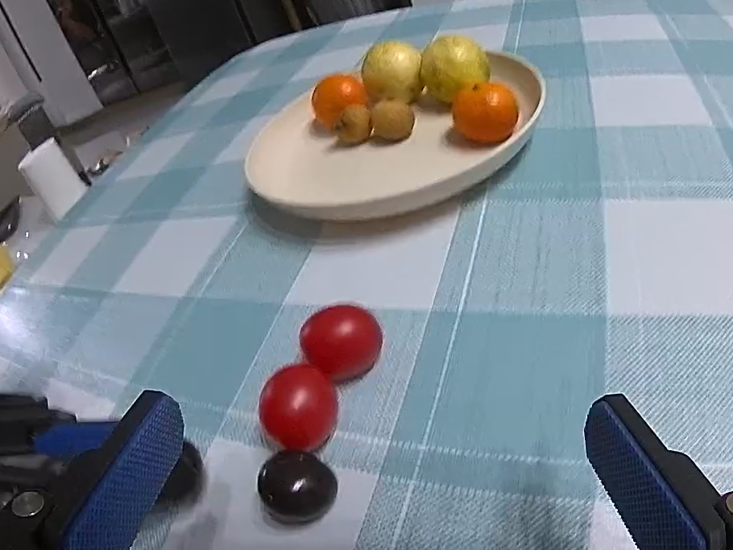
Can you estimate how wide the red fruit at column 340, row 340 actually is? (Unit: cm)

around 3.0 centimetres

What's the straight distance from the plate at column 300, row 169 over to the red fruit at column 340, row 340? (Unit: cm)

around 17.9 centimetres

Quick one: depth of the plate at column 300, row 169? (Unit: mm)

around 329 millimetres

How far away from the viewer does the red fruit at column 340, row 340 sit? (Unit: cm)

around 18.1 centimetres

